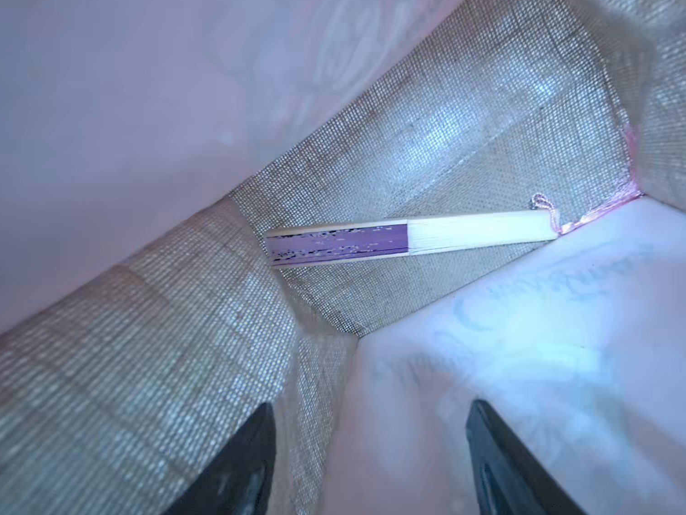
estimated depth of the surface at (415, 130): 20.6 centimetres
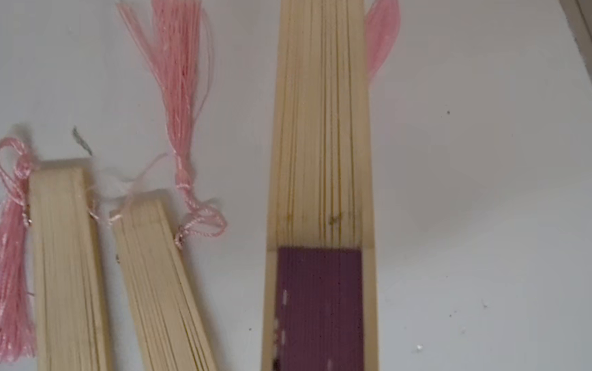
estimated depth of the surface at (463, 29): 24.2 centimetres
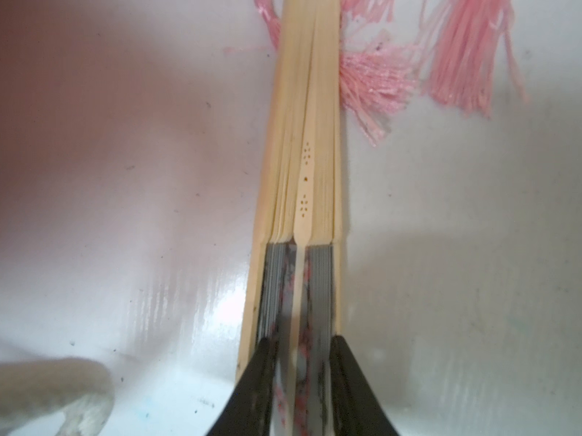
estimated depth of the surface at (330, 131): 10.2 centimetres
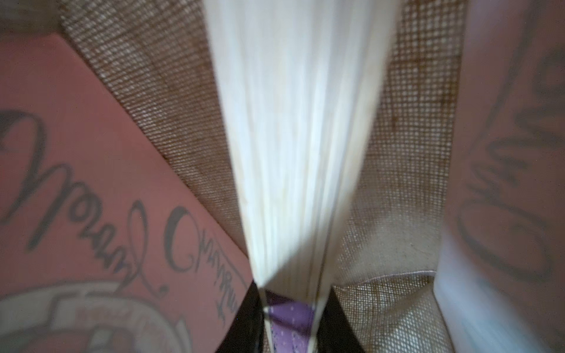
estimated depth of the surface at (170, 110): 8.6 centimetres
